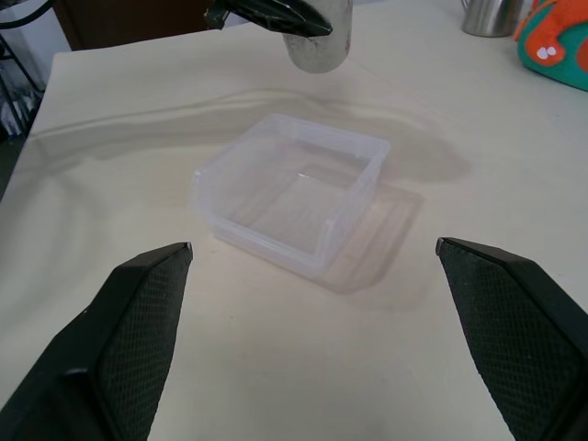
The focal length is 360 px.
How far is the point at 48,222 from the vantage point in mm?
298

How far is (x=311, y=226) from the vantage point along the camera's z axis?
0.902 feet

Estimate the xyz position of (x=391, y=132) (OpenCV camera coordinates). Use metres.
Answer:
(0.106, -0.087, 0.372)

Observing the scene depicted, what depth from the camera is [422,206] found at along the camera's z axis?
28.8cm

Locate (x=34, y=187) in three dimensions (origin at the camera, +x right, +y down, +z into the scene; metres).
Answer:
(-0.235, -0.027, 0.336)

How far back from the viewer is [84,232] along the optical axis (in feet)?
0.943

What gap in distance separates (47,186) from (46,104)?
0.186 m

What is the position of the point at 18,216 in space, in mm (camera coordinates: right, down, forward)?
(-227, -1, 305)

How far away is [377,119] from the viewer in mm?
393

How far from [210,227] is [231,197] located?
0.118 ft

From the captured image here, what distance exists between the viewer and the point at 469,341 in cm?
8.7

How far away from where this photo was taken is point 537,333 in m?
0.064

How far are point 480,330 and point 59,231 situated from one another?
1.014 feet

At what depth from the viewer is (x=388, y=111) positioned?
405 millimetres

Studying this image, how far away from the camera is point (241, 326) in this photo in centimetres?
21.6

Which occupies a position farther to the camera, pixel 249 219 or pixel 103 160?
pixel 103 160

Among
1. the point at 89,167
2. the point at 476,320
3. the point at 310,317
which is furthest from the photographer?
the point at 89,167

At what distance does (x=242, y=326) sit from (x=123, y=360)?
16.0 centimetres

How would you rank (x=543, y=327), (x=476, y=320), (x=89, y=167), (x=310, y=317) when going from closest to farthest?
(x=543, y=327)
(x=476, y=320)
(x=310, y=317)
(x=89, y=167)

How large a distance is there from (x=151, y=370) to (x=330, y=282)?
177mm

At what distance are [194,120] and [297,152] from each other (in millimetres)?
140

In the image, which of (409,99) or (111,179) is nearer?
(111,179)
